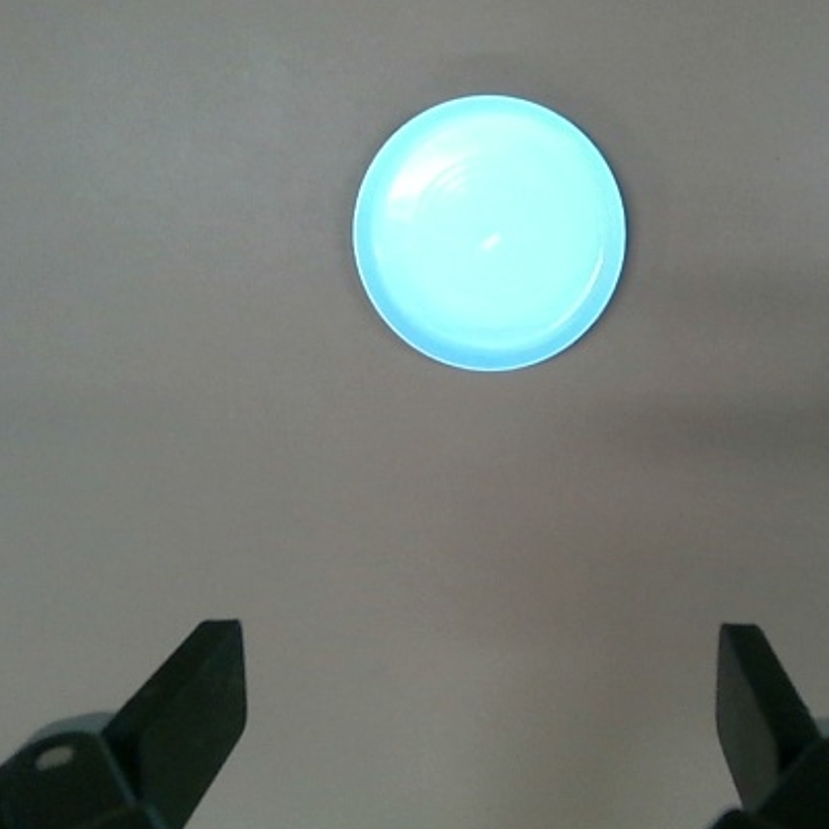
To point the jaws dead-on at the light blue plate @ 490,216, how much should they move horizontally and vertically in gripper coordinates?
Left by 1.9 centimeters / up by 13.0 centimeters
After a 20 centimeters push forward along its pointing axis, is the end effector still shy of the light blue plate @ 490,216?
Yep
